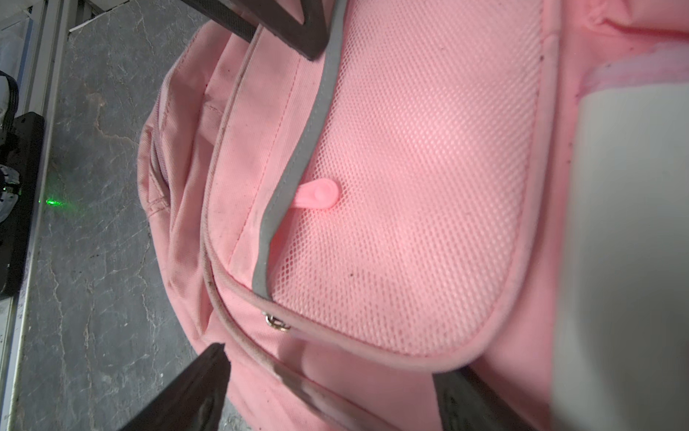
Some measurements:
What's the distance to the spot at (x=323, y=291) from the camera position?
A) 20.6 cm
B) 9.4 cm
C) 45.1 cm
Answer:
B)
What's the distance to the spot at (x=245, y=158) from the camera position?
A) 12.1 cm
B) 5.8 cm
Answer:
A)
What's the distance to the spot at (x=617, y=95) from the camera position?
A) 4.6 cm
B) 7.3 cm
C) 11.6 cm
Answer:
B)
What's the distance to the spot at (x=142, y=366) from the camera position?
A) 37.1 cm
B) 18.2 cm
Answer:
B)
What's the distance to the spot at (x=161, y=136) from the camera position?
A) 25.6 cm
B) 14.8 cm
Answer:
B)
